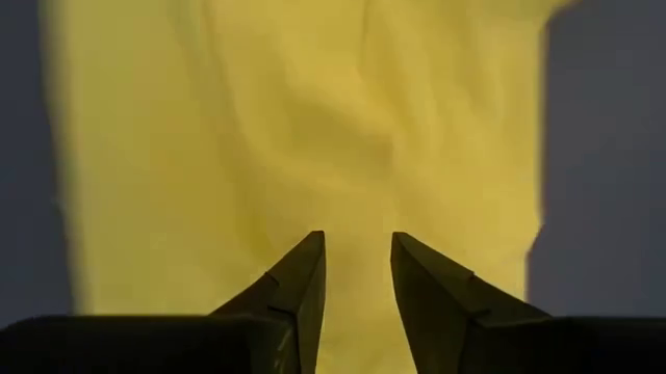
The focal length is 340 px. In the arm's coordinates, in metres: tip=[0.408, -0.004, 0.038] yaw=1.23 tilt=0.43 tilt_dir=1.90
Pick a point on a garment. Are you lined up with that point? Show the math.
Garment: at (269, 119)
Going straight down, the gripper lands at: (329, 227)
Error right in the image ≈ -0.025 m
Error up in the image ≈ 0.044 m
Image right, in the arm's axes = (cos(yaw), sin(yaw)) = (cos(1.23), sin(1.23)) = (0.334, 0.942)
Image up, in the arm's axes = (-sin(yaw), cos(yaw)) = (-0.942, 0.334)
Move = error right · image right + error up · image up = -0.025 · (0.334, 0.942) + 0.044 · (-0.942, 0.334) = (-0.050, -0.009) m
Goal = tip + move = (0.408, -0.004) + (-0.050, -0.009) = (0.358, -0.013) m
Distance to move = √((-0.050)² + (-0.009)²) = 0.051 m
Lined up (within 0.02 m)? 0.051 ≥ 0.02, so no
